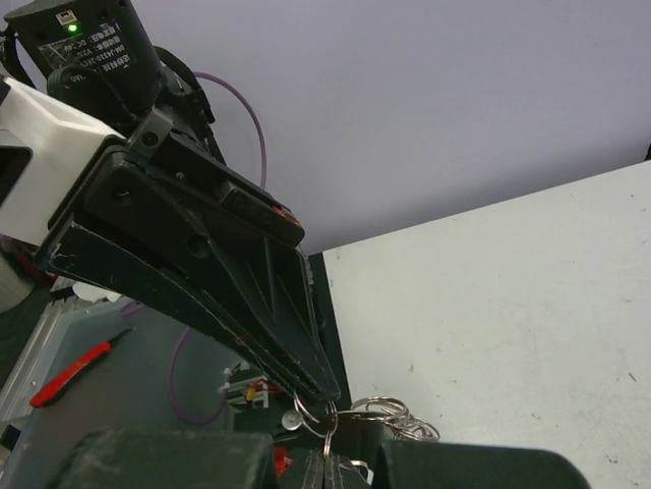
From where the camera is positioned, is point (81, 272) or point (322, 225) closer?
point (81, 272)

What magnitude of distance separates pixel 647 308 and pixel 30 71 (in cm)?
65.5

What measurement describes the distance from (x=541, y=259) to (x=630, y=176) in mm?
238

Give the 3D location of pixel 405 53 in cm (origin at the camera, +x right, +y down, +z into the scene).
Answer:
(12.5, -28.9, 60.8)

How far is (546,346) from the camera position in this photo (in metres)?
0.505

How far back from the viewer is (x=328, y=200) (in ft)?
2.461

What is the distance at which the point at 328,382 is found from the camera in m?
0.151

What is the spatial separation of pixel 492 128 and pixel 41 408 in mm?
874

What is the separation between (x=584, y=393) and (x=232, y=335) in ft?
1.552

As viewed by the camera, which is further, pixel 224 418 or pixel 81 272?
pixel 224 418

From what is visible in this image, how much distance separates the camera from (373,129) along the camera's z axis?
677 millimetres

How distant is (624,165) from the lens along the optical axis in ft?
2.592

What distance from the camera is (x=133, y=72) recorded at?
0.649ft

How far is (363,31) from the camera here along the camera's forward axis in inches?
22.82

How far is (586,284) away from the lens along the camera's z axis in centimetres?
55.0

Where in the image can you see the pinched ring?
(327, 433)

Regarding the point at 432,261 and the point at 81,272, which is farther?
the point at 432,261

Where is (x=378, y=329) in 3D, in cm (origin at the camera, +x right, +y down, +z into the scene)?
(8.3, 12.9, 60.0)
